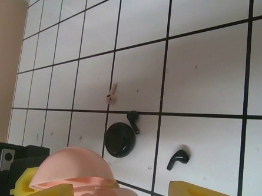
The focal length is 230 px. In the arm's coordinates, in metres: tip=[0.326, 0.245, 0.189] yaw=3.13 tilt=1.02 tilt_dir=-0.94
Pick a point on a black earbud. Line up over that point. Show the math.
Black earbud: at (179, 158)
Going straight down, the gripper lands at: (255, 182)
Offset right in the image ≈ -0.072 m
Offset up in the image ≈ 0.026 m
Image right, in the arm's axes = (cos(yaw), sin(yaw)) = (cos(3.13), sin(3.13)) = (-1.000, 0.012)
Image up, in the arm's axes = (-sin(yaw), cos(yaw)) = (-0.012, -1.000)
Move = offset right * image right + offset up * image up = -0.072 * (-1.000, 0.012) + 0.026 * (-0.012, -1.000) = (0.072, -0.027) m
Target = tip + move = (0.326, 0.245) + (0.072, -0.027) = (0.398, 0.218) m
Distance to move = sqrt(0.072^2 + (-0.027)^2) = 0.077 m
Lined up already (within 0.02 m)? 0.077 >= 0.02, so no
